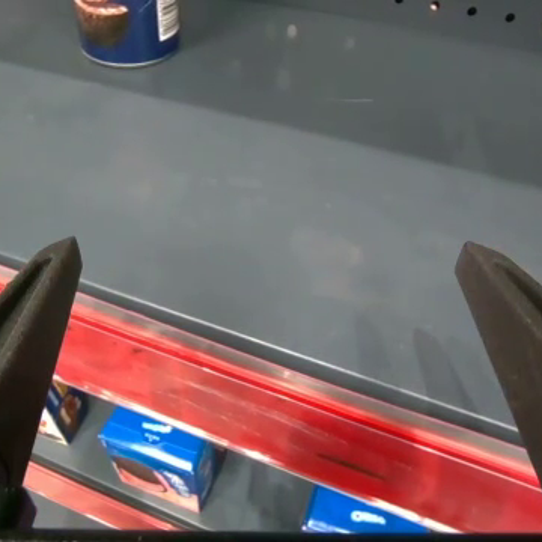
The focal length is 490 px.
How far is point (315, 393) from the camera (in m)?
0.170
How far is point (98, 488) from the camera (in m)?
0.528
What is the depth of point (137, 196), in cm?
22.6
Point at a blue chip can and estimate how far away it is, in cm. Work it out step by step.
Pixel: (127, 27)
Edges: (80, 33), (178, 33)
Span in the image = 178 − 80 = 98 px
Actual span ≈ 5.7 cm
Distance from the camera = focal length × actual span / span in the image = 490 × 5.7 / 98 = 28.5 cm
